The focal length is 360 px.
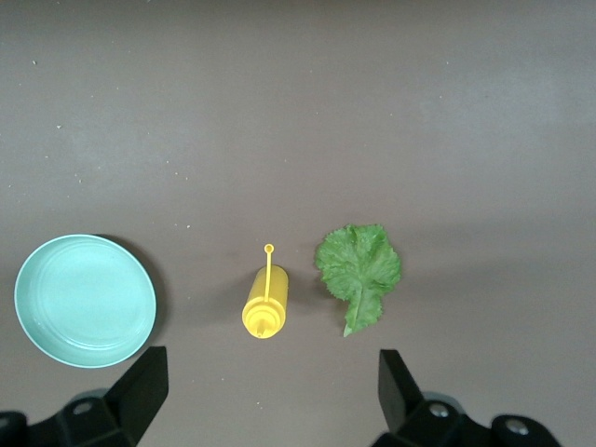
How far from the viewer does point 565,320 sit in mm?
548

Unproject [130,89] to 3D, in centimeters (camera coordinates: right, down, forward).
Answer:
(-23.3, -18.6, 49.1)

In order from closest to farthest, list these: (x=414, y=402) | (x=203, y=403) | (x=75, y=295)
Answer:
(x=414, y=402) → (x=75, y=295) → (x=203, y=403)

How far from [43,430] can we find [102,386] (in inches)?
21.49

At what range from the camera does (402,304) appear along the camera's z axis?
542 mm

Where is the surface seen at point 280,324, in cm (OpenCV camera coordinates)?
(-2.1, 10.8, 39.0)

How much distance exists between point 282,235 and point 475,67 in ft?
1.167

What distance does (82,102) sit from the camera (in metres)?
0.493

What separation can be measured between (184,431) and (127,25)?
1.984 ft

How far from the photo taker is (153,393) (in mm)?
133

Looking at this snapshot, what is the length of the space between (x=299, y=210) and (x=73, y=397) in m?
0.457

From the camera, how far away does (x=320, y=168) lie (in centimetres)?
51.1

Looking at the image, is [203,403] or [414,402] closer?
[414,402]

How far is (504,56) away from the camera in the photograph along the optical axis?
49.2 cm

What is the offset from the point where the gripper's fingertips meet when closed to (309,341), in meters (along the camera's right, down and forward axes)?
(0.025, 0.117, 0.385)

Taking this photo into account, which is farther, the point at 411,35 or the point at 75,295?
the point at 75,295

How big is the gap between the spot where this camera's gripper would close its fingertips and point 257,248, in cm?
36.7

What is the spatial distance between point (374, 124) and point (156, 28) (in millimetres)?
323

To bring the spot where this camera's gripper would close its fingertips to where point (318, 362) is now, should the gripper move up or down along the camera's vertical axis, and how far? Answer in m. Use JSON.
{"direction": "down", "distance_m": 0.152}

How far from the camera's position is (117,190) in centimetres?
51.0

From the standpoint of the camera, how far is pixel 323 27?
48.3 centimetres

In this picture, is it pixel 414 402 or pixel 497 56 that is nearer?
pixel 414 402

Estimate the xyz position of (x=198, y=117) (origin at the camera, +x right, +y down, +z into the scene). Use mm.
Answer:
(-140, -149, 498)

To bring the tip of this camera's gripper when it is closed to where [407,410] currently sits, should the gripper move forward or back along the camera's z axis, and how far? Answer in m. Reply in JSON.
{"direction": "back", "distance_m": 0.051}

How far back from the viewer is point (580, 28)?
0.489 metres

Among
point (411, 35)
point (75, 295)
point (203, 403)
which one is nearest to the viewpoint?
point (411, 35)

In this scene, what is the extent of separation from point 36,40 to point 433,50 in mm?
537
